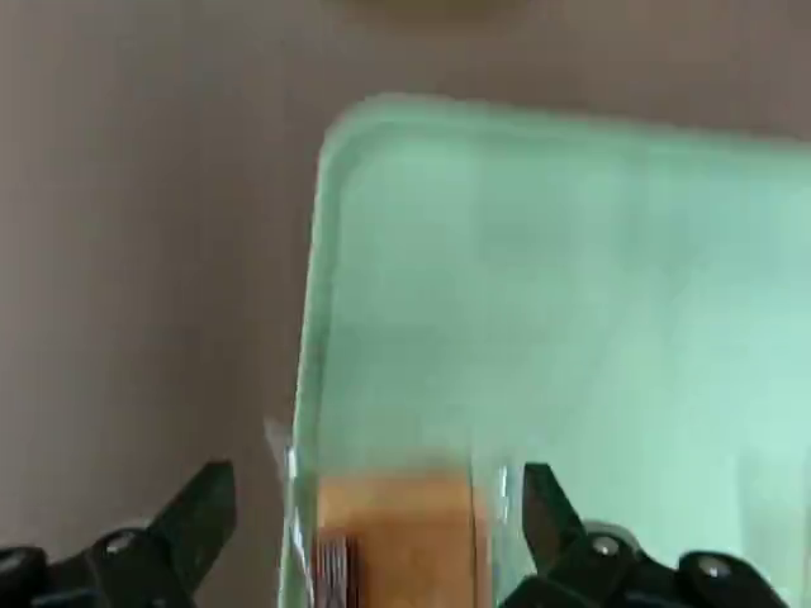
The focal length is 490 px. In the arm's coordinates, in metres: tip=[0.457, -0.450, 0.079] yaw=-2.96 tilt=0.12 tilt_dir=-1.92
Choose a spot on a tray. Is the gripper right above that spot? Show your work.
Tray: pixel (575, 294)
Going straight down, the gripper lands at: (383, 413)
Gap right in the image ≈ 0.092 m
Gap up in the image ≈ 0.057 m
Image right, in the arm's axes = (cos(yaw), sin(yaw)) = (cos(-2.96), sin(-2.96)) = (-0.984, -0.181)
Image up, in the arm's axes = (-sin(yaw), cos(yaw)) = (0.181, -0.984)
Move = gap right × image right + gap up × image up = 0.092 × (-0.984, -0.181) + 0.057 × (0.181, -0.984) = (-0.080, -0.073) m
Target = tip + move = (0.457, -0.450) + (-0.080, -0.073) = (0.377, -0.523) m
Length of the move = √((-0.080)² + (-0.073)²) = 0.108 m
Lined up (within 0.02 m)? 0.108 ≥ 0.02, so no
